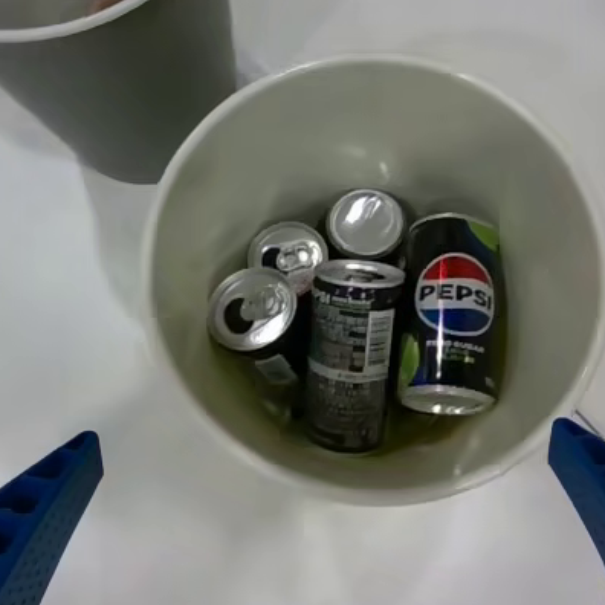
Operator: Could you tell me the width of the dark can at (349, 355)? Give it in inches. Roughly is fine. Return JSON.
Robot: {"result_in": 2}
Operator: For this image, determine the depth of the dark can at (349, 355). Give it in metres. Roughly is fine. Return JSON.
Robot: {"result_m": 0.33}
